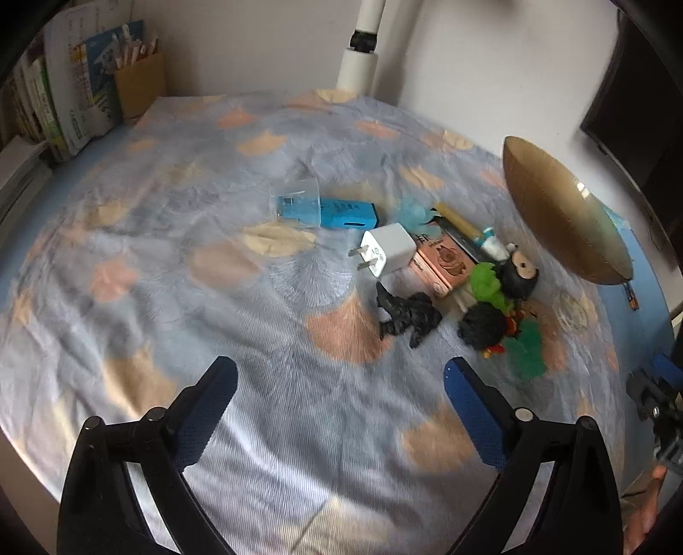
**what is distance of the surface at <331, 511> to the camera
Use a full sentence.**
The depth at the surface at <331, 511> is 9.9 centimeters.

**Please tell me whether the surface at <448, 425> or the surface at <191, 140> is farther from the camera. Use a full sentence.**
Depth comparison of the surface at <448, 425> and the surface at <191, 140>: the farther is the surface at <191, 140>.

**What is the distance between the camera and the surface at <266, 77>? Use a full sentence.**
The surface at <266, 77> appears at a camera distance of 31.5 centimeters.

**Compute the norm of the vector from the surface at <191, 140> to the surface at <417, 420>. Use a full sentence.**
The estimated distance from the surface at <417, 420> to the surface at <191, 140> is 36.3 centimeters.

